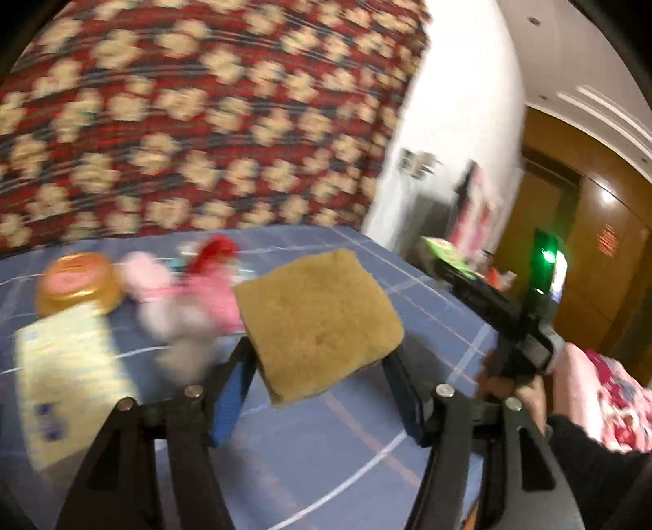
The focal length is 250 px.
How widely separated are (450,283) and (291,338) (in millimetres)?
209

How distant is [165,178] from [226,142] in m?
0.130

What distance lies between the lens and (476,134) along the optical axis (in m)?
1.043

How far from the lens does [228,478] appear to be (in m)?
0.125

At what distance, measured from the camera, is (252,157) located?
1.467ft

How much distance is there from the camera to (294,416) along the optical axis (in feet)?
0.625

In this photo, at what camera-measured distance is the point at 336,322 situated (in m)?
0.099

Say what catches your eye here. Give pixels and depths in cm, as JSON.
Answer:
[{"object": "tan sponge", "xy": [318, 310], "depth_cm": 10.2}, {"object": "blue checked tablecloth", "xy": [326, 457], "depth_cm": 16.2}]

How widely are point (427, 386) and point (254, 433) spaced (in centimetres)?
15.0

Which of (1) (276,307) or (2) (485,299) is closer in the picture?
(1) (276,307)

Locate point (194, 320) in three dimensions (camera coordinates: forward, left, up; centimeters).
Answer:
(17.9, 9.9, -3.3)

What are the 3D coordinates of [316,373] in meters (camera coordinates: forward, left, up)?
(0.088, 0.001, -0.035)

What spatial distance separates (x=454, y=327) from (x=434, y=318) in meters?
0.045

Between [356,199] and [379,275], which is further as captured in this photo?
[356,199]

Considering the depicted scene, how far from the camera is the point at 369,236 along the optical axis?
0.872 meters

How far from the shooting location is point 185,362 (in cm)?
17.6

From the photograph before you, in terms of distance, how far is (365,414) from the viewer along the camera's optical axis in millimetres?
209

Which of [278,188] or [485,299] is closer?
[485,299]
